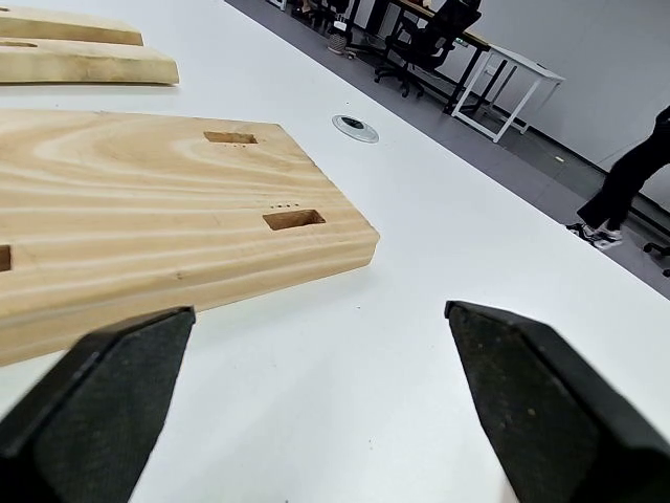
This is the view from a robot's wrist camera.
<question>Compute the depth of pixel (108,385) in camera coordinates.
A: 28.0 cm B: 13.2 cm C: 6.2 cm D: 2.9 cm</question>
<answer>C</answer>
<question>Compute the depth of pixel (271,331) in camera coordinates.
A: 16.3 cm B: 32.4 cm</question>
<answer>A</answer>
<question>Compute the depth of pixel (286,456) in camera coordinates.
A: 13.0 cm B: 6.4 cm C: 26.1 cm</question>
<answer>A</answer>
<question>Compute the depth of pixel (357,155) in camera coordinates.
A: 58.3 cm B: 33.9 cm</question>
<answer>B</answer>
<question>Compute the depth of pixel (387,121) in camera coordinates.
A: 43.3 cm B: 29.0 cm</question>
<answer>A</answer>
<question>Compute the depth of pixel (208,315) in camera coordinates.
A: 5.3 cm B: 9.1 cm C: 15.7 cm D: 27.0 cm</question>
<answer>C</answer>
